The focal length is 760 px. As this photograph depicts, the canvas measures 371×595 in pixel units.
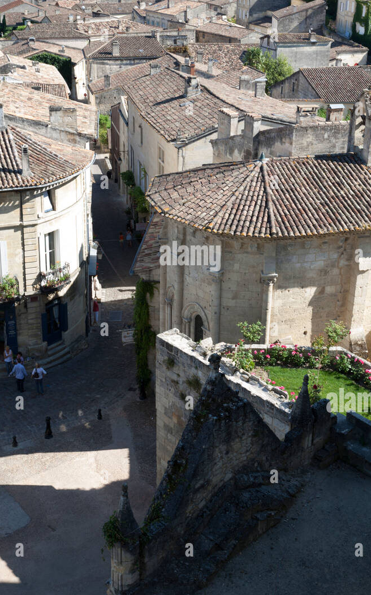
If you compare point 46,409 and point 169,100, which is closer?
point 46,409

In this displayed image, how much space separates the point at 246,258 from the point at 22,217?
1083 cm

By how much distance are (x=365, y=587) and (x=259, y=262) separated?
38.7 feet

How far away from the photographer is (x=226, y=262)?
2440cm

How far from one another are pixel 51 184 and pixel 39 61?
166ft

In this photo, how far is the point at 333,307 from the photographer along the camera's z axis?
83.6 ft

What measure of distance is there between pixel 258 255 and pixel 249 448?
9.21m

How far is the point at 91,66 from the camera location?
76995 mm

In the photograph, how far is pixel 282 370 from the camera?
22247mm

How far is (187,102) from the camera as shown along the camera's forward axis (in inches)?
1673

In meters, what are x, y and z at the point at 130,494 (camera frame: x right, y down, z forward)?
(-1.77, 6.37, 24.89)

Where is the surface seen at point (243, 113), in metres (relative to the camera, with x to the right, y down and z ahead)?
(2.68, -8.50, 35.05)

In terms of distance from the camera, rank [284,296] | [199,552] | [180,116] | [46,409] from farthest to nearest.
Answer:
[180,116] > [46,409] > [284,296] > [199,552]

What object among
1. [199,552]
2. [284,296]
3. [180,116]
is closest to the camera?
[199,552]

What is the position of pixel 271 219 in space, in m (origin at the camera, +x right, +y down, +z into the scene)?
(2.67, -2.43, 23.60)

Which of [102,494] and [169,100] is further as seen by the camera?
[169,100]

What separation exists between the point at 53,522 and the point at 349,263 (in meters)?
12.5

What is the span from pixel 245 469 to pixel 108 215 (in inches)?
1508

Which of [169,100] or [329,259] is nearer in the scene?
[329,259]

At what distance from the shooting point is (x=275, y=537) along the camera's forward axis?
15728mm

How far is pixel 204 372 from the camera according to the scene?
793 inches

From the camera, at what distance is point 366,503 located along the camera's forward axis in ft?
55.2

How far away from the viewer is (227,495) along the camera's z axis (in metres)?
15.9
